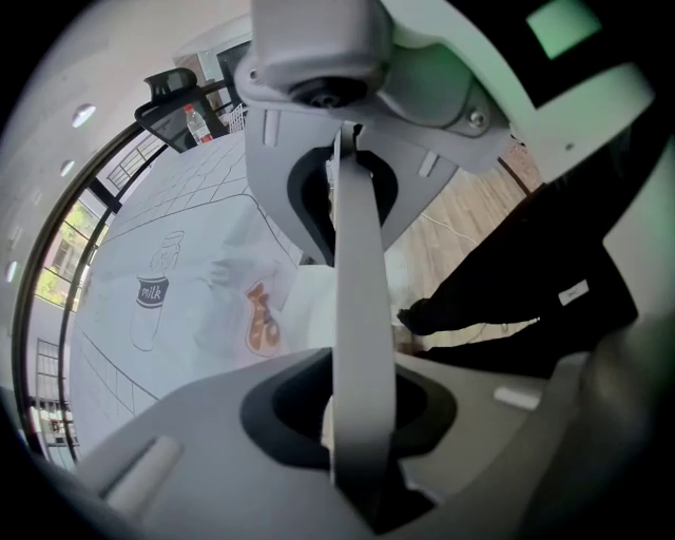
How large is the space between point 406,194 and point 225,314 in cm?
21.7

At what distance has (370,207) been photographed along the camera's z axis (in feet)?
0.282

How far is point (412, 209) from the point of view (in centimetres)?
7.6

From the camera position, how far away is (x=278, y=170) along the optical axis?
0.194ft

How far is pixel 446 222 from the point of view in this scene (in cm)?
118.3

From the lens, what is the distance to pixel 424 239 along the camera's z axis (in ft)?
3.613

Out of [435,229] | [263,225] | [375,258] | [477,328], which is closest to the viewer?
[375,258]

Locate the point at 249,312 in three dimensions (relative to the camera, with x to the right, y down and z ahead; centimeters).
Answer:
(-14.0, 6.7, 21.8)

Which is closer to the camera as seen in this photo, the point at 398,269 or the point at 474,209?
the point at 398,269

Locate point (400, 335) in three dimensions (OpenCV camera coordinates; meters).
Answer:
(0.336, 0.384, 0.842)

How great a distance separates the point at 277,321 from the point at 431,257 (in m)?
1.068

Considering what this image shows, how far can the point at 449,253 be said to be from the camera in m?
1.048

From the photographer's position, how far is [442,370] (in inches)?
2.41

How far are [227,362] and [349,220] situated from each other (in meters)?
0.218

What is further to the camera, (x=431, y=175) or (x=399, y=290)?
(x=399, y=290)

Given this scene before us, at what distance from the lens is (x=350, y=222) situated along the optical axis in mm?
81

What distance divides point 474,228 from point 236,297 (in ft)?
5.581

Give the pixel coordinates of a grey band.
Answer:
(359, 315)
